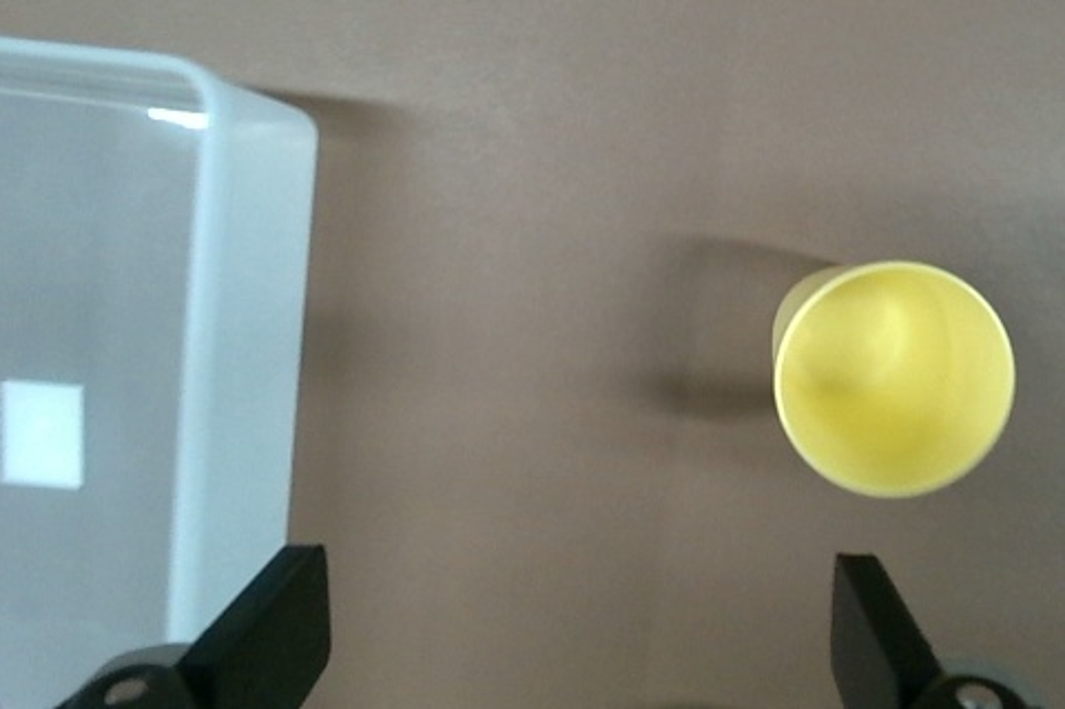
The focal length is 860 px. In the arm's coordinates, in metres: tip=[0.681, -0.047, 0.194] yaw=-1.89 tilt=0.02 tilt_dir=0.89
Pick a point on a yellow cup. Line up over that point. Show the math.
Yellow cup: at (891, 355)
Going straight down, the gripper lands at: (622, 385)
Gap right in the image ≈ 0.111 m
Gap up in the image ≈ 0.012 m
Image right, in the arm's axes = (cos(yaw), sin(yaw)) = (cos(-1.89), sin(-1.89)) = (-0.314, -0.949)
Image up, in the arm's axes = (-sin(yaw), cos(yaw)) = (0.949, -0.314)
Move = gap right × image right + gap up × image up = 0.111 × (-0.314, -0.949) + 0.012 × (0.949, -0.314) = (-0.023, -0.109) m
New position = tip + move = (0.681, -0.047) + (-0.023, -0.109) = (0.658, -0.156) m
Distance to move = √((-0.023)² + (-0.109)²) = 0.111 m
Lined up to begin with (within 0.02 m)? 0.111 ≥ 0.02, so no
